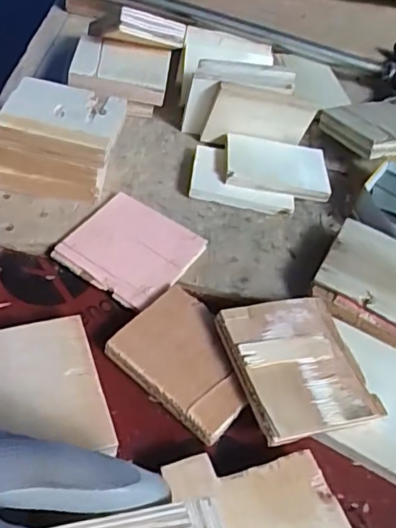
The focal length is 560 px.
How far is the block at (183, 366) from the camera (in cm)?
37.3
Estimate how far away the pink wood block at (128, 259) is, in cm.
43.8
